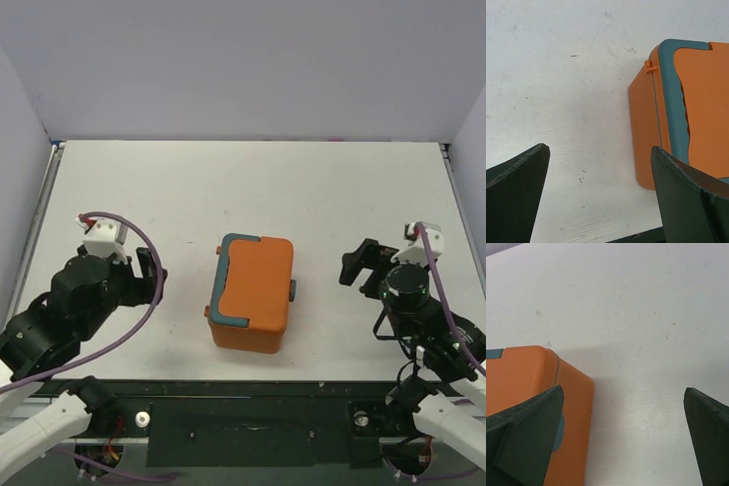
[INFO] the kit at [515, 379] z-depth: 28 centimeters
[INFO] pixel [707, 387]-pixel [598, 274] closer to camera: pixel [707, 387]
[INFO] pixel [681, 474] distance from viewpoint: 31 centimeters
